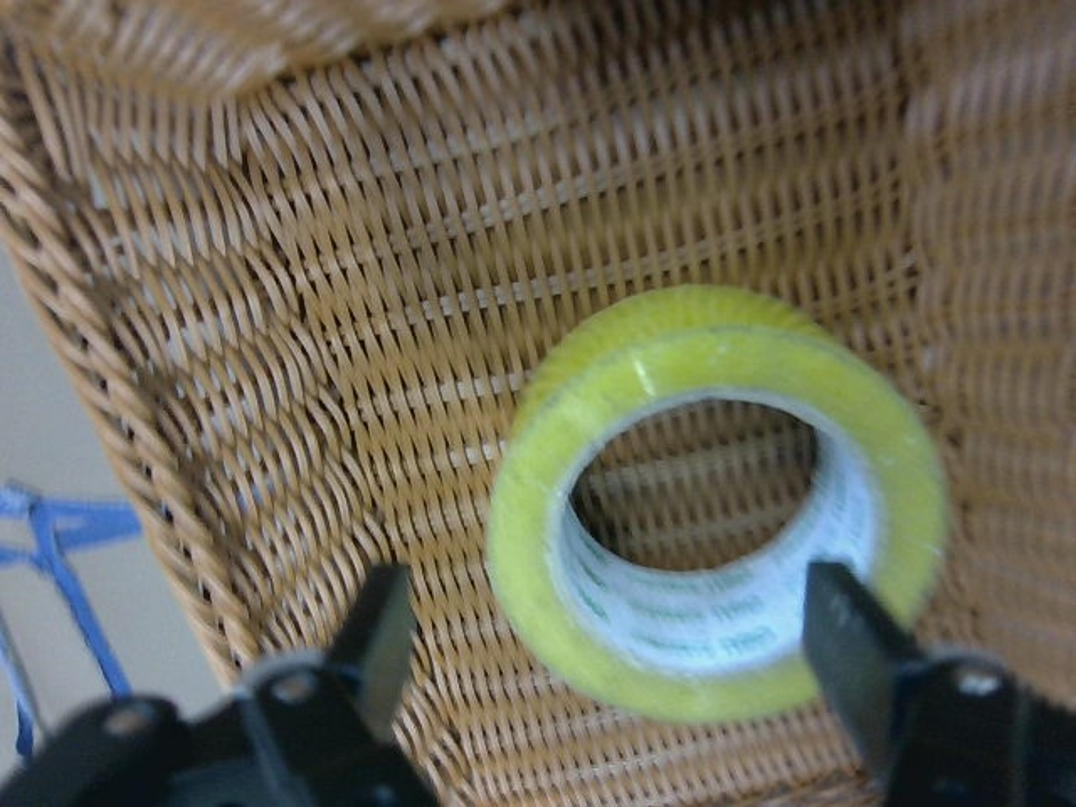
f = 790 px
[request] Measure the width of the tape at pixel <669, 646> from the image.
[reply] approximately 11.2 cm
